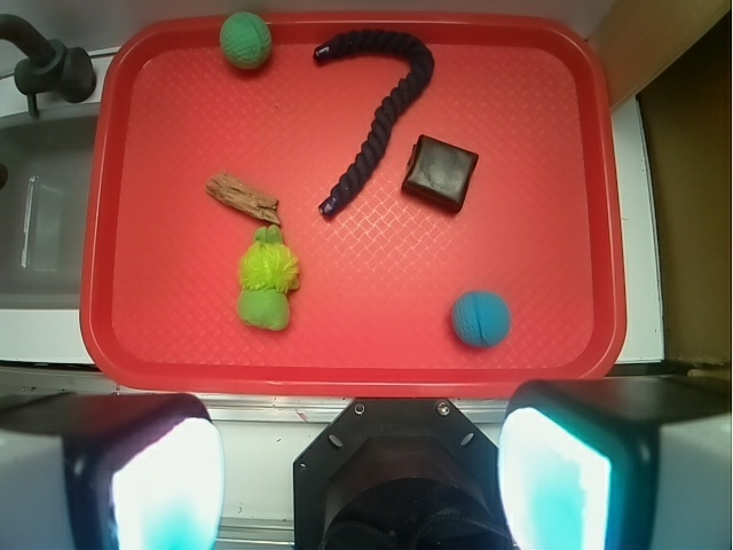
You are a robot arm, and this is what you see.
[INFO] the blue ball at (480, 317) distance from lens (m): 0.25
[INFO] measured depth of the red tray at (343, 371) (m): 0.27
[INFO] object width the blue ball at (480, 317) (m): 0.04
